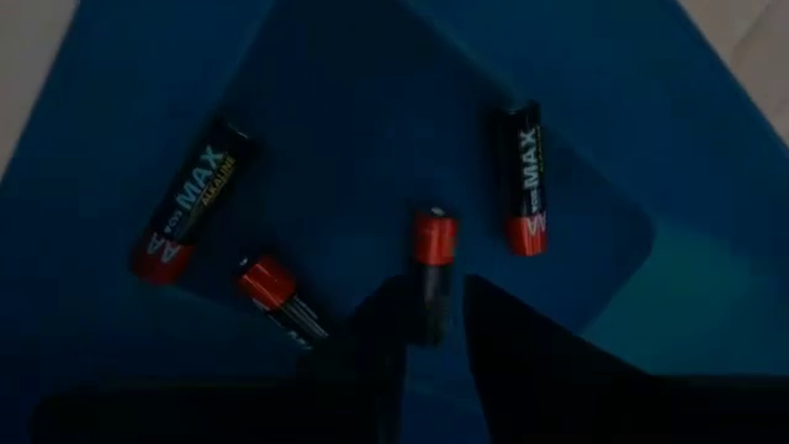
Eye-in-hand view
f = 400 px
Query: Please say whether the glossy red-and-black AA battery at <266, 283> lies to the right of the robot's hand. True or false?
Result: false
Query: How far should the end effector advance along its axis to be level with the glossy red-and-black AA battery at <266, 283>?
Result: The glossy red-and-black AA battery at <266, 283>: 1.2 cm.
